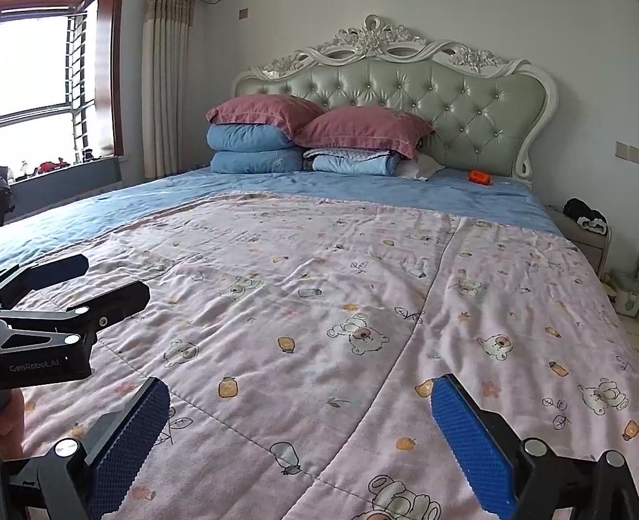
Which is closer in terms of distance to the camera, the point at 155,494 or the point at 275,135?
the point at 155,494

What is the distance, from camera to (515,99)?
140.9 centimetres

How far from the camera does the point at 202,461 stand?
165 millimetres

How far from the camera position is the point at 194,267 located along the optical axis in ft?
1.49

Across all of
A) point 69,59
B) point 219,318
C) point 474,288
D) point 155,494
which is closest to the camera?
point 155,494

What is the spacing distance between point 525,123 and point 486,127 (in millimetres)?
235

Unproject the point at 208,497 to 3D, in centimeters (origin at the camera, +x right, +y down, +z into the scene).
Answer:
(-6.0, 13.0, 14.1)

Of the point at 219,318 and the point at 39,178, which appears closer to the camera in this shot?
the point at 219,318

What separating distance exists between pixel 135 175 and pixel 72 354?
7.765 feet

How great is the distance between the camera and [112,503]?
0.06m

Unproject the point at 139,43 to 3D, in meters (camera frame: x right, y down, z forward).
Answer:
(-1.256, -1.619, 1.764)

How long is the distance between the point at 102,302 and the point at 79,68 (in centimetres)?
313.5

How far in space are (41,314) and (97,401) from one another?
122mm

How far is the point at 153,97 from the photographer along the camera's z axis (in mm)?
1893

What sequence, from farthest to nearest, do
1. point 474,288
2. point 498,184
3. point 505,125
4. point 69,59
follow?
point 69,59 → point 505,125 → point 498,184 → point 474,288

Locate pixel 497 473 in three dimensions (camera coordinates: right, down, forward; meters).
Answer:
(0.048, 0.054, 0.064)

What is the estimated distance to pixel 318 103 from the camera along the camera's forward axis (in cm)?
197.5

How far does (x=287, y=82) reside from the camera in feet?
6.68

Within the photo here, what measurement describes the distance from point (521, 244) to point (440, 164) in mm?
1303

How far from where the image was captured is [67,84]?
1.96m

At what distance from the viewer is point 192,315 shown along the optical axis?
0.34m

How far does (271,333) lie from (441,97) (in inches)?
70.69

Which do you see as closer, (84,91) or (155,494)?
(155,494)
